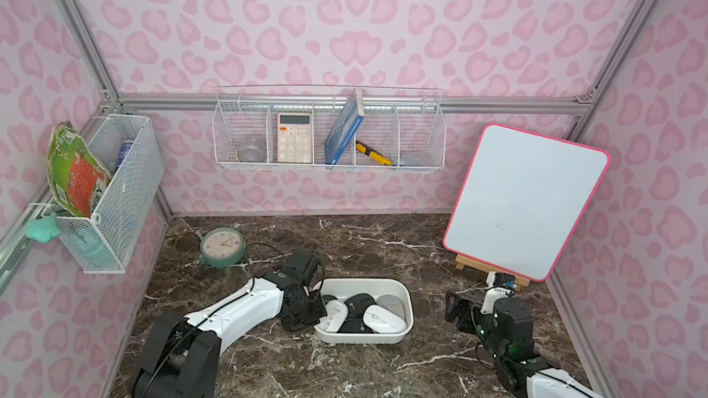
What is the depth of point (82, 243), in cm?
74.9
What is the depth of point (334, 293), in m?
1.028
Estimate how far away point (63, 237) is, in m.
0.730
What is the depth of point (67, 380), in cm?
82.1
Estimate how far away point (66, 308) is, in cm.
81.9
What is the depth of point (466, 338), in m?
0.956
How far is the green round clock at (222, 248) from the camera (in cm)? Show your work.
Edge pixels: (199, 248), (245, 248)
Physical span ≈ 13.4 cm
Span in pixels = 245 − 199 = 46 px
Focal length ≈ 380 px
Depth = focal length × physical span / span in pixels = 380 × 13.4 / 46 = 110.7 cm
